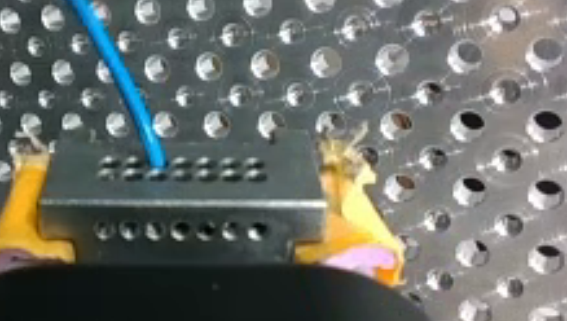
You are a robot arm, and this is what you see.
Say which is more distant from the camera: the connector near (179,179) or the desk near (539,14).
The desk
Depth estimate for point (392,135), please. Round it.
~10 inches
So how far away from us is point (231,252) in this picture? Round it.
~5 inches
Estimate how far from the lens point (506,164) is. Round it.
~9 inches
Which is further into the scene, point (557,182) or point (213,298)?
Point (557,182)
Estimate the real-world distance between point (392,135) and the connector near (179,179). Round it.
~5 inches
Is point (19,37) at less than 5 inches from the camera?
No
